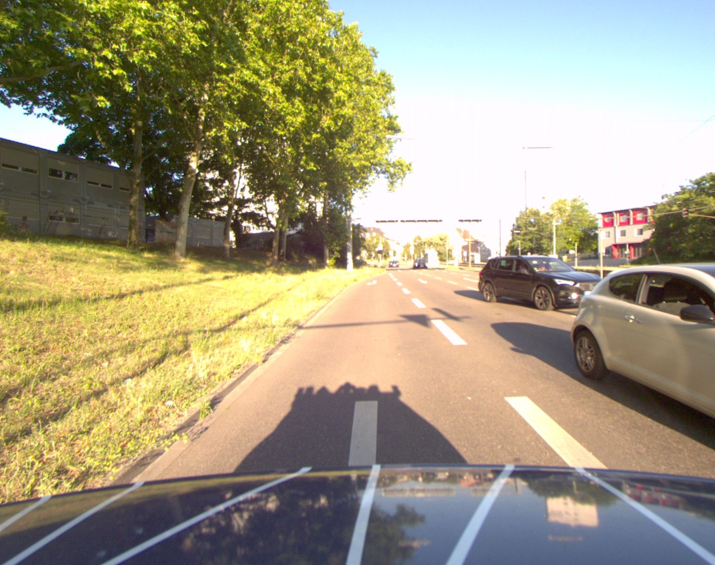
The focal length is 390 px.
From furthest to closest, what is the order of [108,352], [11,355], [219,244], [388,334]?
1. [219,244]
2. [388,334]
3. [108,352]
4. [11,355]

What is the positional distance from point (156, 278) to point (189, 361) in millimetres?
8747

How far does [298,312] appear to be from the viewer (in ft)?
42.4

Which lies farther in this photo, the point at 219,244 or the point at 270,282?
the point at 219,244

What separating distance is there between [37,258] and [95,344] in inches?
287

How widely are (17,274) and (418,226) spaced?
1389 inches

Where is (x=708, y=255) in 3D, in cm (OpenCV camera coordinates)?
(4487, -347, 4796)

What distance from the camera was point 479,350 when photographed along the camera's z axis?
23.5ft

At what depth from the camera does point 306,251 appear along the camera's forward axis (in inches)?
2348

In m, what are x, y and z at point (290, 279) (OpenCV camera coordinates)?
(-4.29, -0.20, 26.07)

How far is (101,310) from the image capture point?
9174mm

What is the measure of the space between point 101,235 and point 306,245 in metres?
26.7

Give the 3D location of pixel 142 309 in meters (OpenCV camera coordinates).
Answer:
(-5.27, 0.64, 10.05)

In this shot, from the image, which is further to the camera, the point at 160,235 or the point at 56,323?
the point at 160,235

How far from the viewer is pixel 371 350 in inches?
297

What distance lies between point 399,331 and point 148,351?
5183mm

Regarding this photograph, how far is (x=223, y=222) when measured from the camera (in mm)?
41852

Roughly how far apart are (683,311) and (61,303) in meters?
10.9

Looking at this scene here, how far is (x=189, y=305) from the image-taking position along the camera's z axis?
11.4m

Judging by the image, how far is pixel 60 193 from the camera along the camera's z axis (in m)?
26.9

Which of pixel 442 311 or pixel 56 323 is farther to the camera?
pixel 442 311

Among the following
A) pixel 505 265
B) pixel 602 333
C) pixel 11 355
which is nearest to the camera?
pixel 602 333

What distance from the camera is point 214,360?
692cm
